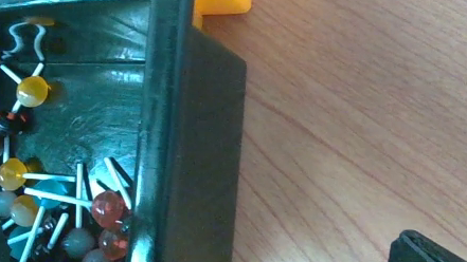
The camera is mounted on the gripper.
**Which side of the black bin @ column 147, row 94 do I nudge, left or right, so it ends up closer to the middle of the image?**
left

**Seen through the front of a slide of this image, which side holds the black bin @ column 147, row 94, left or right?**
left

